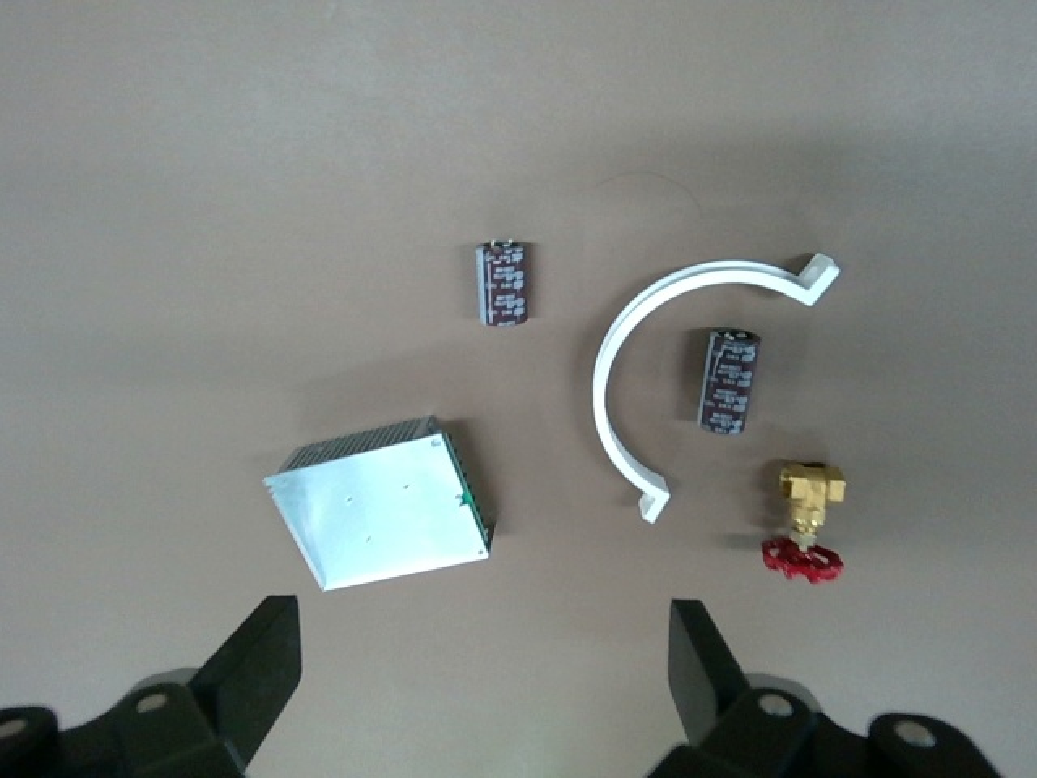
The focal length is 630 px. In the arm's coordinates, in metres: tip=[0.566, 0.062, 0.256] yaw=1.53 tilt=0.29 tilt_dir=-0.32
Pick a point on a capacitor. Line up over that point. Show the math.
Capacitor: pixel (733, 349)
Going straight down, the gripper lands at: (538, 347)
Gap right in the image ≈ 0.117 m
Gap up in the image ≈ 0.008 m
Image right, in the arm's axes = (cos(yaw), sin(yaw)) = (cos(1.53), sin(1.53)) = (0.041, 0.999)
Image up, in the arm's axes = (-sin(yaw), cos(yaw)) = (-0.999, 0.041)
Move = gap right * image right + gap up * image up = 0.117 * (0.041, 0.999) + 0.008 * (-0.999, 0.041) = (-0.003, 0.117) m
New position = tip + move = (0.566, 0.062) + (-0.003, 0.117) = (0.563, 0.179) m
Length of the move = sqrt((-0.003)^2 + 0.117^2) = 0.117 m
Lined up to begin with (within 0.02 m)? 0.117 >= 0.02, so no
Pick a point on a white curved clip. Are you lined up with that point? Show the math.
White curved clip: pixel (804, 287)
Going straight down, the gripper lands at: (538, 347)
Gap right in the image ≈ 0.154 m
Gap up in the image ≈ 0.044 m
Image right, in the arm's axes = (cos(yaw), sin(yaw)) = (cos(1.53), sin(1.53)) = (0.041, 0.999)
Image up, in the arm's axes = (-sin(yaw), cos(yaw)) = (-0.999, 0.041)
Move = gap right * image right + gap up * image up = 0.154 * (0.041, 0.999) + 0.044 * (-0.999, 0.041) = (-0.038, 0.156) m
New position = tip + move = (0.566, 0.062) + (-0.038, 0.156) = (0.528, 0.218) m
Length of the move = sqrt((-0.038)^2 + 0.156^2) = 0.161 m
Lined up (within 0.02 m)? 0.161 >= 0.02, so no
